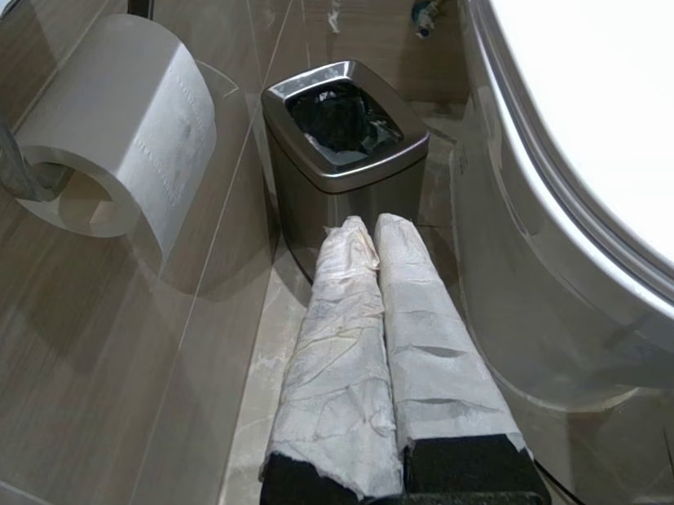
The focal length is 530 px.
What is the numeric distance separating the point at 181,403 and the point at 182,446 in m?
0.05

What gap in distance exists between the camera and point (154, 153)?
0.25 metres

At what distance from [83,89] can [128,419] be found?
282 millimetres

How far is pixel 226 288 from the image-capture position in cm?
66.6

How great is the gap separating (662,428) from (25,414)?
2.484 ft

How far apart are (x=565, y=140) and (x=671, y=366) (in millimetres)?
201

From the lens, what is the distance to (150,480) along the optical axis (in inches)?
18.51

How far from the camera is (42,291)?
1.017 feet

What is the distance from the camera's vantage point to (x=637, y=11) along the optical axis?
1.764ft

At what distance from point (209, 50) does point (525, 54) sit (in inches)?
12.34

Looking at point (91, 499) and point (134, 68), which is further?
point (91, 499)

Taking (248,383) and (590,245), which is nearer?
(590,245)

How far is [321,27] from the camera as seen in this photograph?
1.09 metres

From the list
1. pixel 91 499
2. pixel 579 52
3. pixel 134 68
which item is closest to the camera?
pixel 134 68

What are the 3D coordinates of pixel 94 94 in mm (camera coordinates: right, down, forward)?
(-110, -72, 241)

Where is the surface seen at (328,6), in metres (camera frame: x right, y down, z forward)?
(-0.019, -0.483, 1.059)

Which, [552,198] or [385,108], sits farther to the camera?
[385,108]

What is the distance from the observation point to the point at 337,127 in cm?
77.9

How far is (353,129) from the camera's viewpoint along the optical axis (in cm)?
77.8

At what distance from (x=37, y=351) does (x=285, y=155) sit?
46.5cm

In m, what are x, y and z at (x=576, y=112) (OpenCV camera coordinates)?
(0.202, -0.118, 0.459)

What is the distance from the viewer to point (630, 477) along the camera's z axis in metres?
0.68

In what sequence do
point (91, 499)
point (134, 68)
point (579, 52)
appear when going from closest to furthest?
point (134, 68) < point (91, 499) < point (579, 52)
